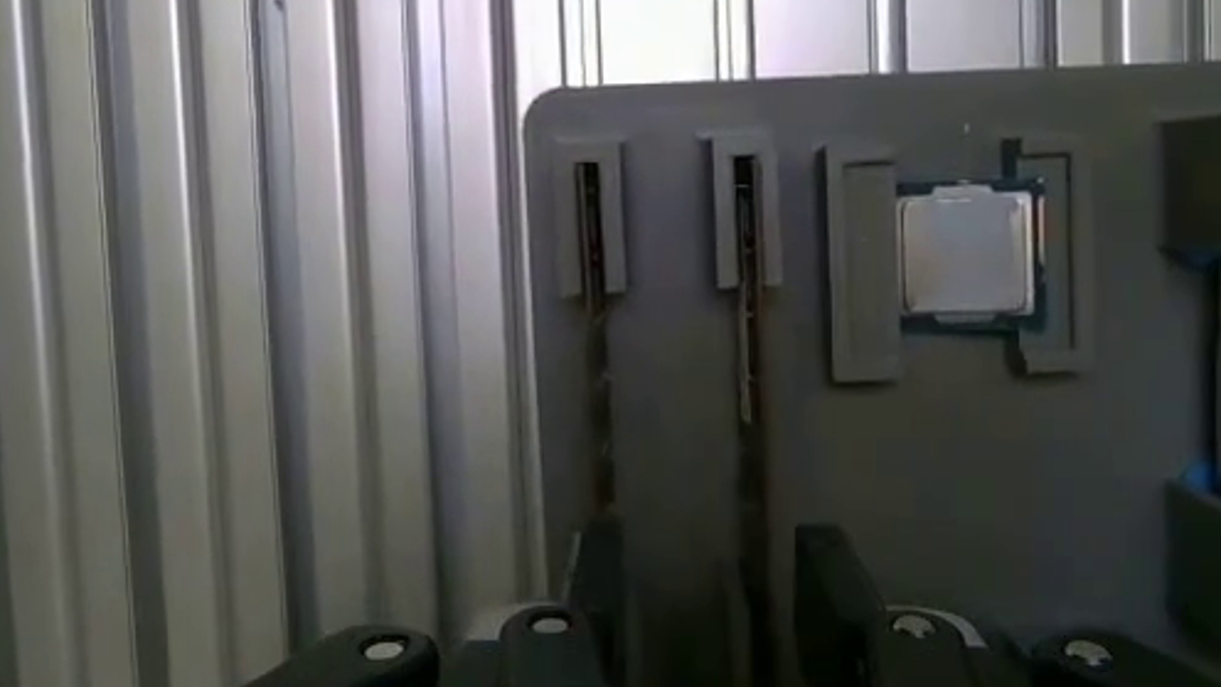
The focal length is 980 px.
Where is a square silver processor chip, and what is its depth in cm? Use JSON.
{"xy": [966, 235], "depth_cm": 23.4}
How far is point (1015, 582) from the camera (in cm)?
24.6
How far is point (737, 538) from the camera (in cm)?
24.3
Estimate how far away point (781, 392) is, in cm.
24.2
